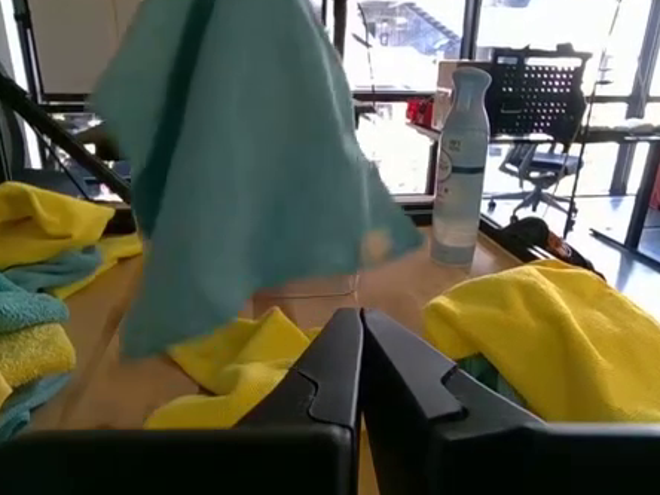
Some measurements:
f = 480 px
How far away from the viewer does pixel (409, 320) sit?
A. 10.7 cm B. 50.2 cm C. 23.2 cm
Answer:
B
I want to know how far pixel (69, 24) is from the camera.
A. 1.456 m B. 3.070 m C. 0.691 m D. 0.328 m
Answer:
B
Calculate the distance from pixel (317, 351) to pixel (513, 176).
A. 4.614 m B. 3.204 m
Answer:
B
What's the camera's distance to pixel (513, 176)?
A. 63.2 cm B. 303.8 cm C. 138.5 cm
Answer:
B
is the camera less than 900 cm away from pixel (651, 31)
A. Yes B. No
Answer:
A
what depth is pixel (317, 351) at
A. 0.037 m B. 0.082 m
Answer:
B
